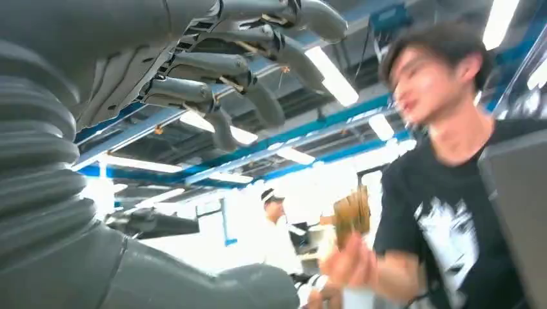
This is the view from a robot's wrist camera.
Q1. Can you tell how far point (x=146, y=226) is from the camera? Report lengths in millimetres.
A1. 554 millimetres

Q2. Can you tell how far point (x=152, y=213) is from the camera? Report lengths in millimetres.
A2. 570 millimetres

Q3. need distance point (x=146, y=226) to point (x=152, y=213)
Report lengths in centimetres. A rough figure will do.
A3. 3 centimetres

